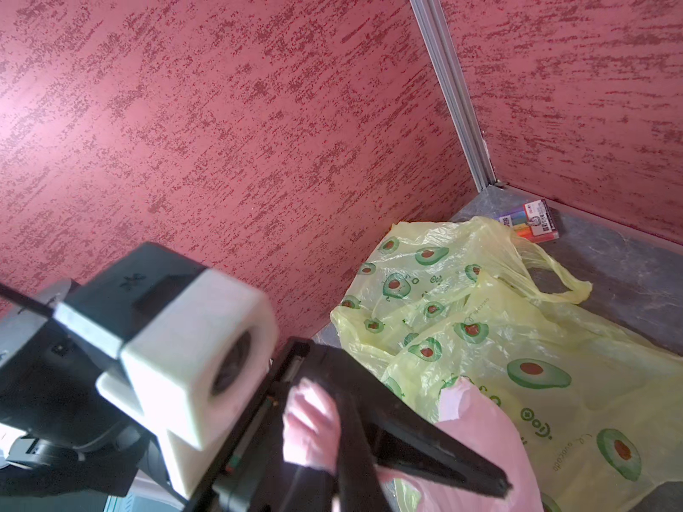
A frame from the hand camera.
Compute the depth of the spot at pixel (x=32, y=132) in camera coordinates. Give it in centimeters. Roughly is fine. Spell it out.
forty-two centimetres
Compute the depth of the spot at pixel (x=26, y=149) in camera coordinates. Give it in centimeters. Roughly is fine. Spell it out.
forty-three centimetres
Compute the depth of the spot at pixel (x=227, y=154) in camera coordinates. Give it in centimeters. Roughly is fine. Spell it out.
fifty-three centimetres
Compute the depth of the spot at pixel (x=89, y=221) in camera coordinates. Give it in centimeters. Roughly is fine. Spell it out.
fifty centimetres
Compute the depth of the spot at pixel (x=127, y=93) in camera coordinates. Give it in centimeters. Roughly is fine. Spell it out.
forty-four centimetres
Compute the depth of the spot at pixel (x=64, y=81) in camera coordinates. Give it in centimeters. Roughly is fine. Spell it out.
forty-one centimetres
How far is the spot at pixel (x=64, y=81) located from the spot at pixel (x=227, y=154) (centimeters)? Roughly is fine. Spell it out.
twenty-five centimetres
